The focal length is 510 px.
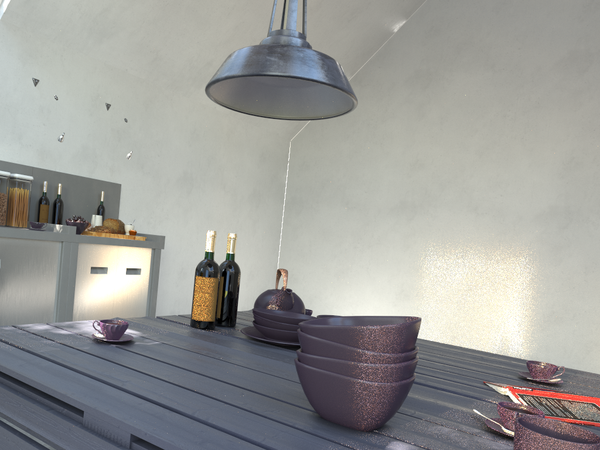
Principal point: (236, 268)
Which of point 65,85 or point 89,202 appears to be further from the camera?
point 89,202

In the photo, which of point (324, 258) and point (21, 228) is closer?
point (21, 228)

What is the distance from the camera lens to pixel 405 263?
5123 mm

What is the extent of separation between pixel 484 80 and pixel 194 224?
3.00 m

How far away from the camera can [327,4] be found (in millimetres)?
4478

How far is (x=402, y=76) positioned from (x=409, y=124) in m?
0.51

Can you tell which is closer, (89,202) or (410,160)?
(89,202)

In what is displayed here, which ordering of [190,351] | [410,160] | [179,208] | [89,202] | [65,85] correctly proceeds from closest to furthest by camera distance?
[190,351] → [65,85] → [89,202] → [179,208] → [410,160]

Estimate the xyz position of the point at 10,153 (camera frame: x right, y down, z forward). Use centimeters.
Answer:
(-150, -76, 341)

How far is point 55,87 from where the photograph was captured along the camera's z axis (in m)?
3.61

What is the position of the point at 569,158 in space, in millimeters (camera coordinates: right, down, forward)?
(2792, -922, 4288)

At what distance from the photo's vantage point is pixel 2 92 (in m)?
3.32

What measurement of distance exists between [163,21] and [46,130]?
47.9 inches

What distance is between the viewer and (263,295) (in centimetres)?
205

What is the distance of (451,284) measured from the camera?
4.85 m

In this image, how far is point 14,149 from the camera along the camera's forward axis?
135 inches

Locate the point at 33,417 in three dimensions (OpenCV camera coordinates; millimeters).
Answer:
(-396, 288, 991)

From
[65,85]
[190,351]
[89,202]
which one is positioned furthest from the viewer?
[89,202]

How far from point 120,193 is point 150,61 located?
1.08 meters

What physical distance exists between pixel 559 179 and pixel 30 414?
469 cm

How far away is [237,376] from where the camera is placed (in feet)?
3.96

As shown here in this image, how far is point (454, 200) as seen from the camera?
15.9ft

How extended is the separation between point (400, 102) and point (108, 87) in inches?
116
